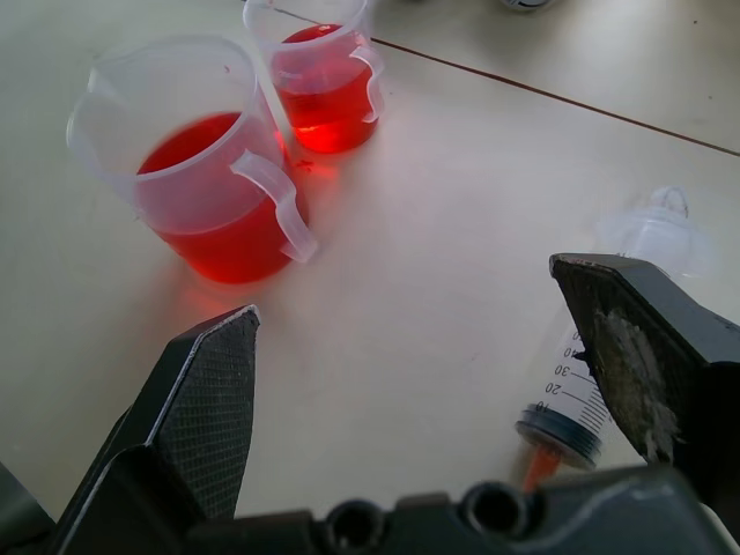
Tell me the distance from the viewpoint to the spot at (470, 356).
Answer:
That's 0.228 metres.
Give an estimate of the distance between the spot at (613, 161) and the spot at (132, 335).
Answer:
About 0.300 metres apart.
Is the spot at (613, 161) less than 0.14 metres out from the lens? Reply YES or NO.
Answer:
NO
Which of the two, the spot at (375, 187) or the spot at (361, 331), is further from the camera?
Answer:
The spot at (375, 187) is the more distant one.
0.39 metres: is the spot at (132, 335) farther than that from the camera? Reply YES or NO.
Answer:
NO
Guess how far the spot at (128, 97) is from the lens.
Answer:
The camera is 0.235 metres from the spot at (128, 97).
